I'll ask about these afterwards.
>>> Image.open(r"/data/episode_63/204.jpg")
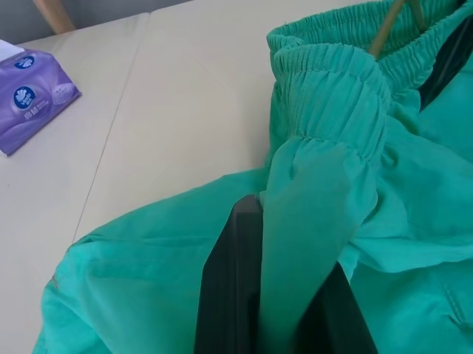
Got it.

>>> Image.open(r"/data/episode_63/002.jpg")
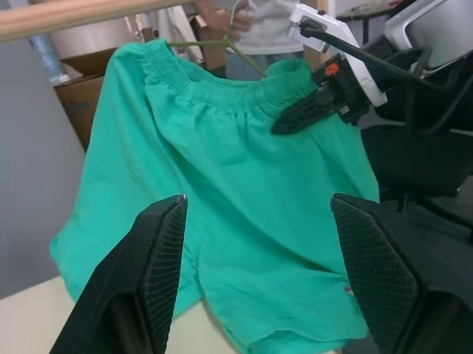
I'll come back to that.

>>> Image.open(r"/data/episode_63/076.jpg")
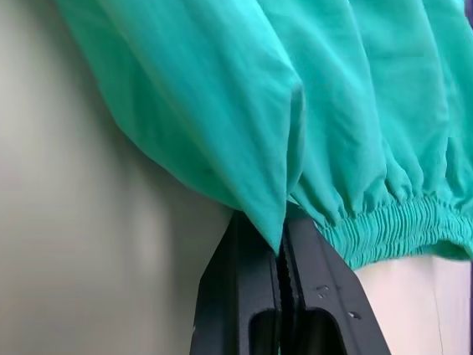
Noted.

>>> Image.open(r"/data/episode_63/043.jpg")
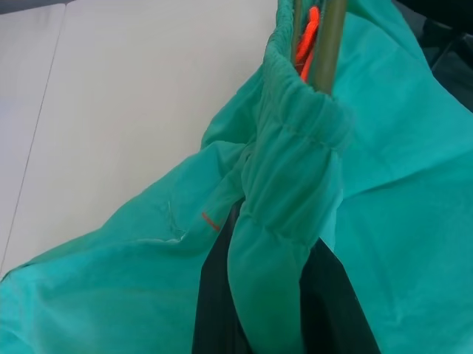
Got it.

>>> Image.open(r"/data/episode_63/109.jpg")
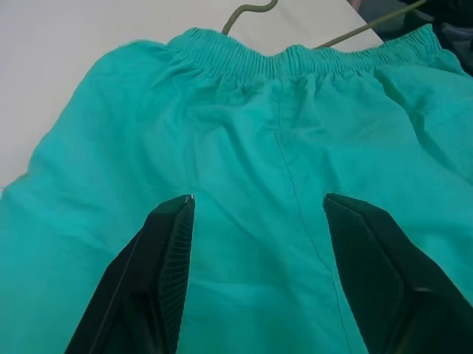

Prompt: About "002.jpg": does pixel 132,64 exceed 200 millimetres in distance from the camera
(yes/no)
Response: Yes.

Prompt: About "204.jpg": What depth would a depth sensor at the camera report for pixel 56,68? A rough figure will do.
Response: 355 millimetres, roughly.

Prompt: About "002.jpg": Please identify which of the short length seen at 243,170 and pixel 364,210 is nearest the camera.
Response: That would be pixel 364,210.

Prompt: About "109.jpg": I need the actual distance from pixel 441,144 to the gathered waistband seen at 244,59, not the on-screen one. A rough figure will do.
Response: About 151 millimetres.

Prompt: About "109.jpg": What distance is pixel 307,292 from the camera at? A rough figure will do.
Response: Somewhere near 134 millimetres.

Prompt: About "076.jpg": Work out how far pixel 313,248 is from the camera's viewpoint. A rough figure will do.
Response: 68 millimetres, roughly.

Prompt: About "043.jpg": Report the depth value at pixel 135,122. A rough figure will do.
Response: About 294 millimetres.

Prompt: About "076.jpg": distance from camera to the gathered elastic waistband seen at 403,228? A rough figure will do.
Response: About 121 millimetres from the camera.

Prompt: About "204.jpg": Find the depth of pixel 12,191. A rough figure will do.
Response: It's about 293 millimetres away.

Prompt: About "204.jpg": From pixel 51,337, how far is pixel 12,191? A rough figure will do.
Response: It comes to 207 millimetres.

